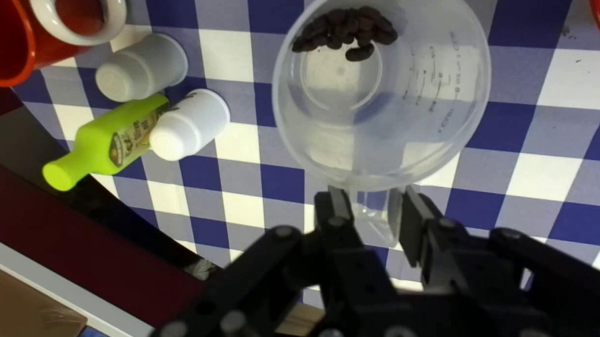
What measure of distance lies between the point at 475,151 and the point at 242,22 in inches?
8.54

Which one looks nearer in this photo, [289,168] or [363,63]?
[363,63]

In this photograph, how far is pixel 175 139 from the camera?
27.8 centimetres

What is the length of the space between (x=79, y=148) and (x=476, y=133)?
0.31 meters

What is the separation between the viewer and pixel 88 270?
59.7cm

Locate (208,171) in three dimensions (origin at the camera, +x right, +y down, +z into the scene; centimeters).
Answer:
(-9.4, 0.3, 36.9)

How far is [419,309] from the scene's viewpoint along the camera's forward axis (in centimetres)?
8.9

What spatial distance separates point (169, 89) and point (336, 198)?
23.4 centimetres

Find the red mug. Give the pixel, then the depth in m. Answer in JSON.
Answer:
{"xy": [7, 44], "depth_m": 0.277}

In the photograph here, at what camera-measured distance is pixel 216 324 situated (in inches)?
3.31

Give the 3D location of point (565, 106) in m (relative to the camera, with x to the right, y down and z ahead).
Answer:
(0.195, -0.046, 0.262)

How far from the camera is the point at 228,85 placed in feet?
1.03

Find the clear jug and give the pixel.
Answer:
[383, 96]

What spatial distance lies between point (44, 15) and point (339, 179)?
22.3 cm

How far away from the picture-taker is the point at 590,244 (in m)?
0.31

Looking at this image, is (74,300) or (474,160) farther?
(74,300)

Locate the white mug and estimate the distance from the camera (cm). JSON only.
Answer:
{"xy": [115, 13], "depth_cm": 27.5}

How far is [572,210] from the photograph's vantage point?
300mm

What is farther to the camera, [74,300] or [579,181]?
[74,300]

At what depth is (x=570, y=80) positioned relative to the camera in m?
0.25
